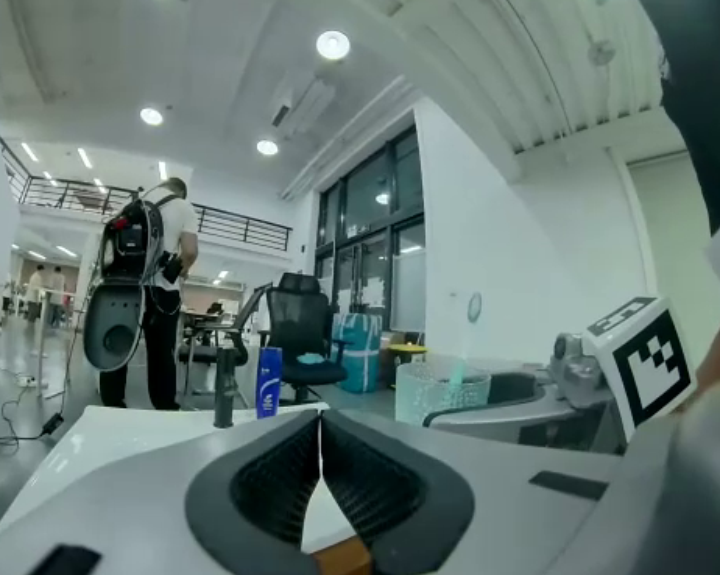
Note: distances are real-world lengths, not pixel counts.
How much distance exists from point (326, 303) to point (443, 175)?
249.1cm

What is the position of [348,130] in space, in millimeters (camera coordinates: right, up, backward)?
(-141, 3239, -4384)

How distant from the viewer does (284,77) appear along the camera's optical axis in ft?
11.16

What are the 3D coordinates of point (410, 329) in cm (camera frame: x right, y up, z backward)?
(79.1, -64.5, -364.5)

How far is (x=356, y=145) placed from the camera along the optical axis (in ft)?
15.25

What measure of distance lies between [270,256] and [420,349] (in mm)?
4858

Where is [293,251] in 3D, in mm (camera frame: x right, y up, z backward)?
(-1815, 1013, -6315)

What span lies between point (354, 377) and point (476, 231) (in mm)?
2185

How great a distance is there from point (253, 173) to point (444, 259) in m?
5.82

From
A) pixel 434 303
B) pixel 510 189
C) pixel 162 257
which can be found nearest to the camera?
pixel 162 257

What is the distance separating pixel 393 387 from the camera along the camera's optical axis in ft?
9.09

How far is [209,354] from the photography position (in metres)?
1.35

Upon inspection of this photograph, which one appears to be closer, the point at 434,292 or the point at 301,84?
the point at 434,292

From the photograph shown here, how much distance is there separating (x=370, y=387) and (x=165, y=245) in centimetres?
236.1

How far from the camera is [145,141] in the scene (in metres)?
3.93

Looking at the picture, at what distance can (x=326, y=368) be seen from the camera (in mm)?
1431

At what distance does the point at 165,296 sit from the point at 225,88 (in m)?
5.22

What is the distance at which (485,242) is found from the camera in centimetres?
260.2

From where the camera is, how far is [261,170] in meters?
5.92

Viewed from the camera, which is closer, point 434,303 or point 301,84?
point 434,303

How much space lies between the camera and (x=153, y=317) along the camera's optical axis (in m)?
0.92

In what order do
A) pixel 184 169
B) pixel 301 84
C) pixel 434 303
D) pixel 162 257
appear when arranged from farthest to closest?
pixel 184 169
pixel 301 84
pixel 434 303
pixel 162 257
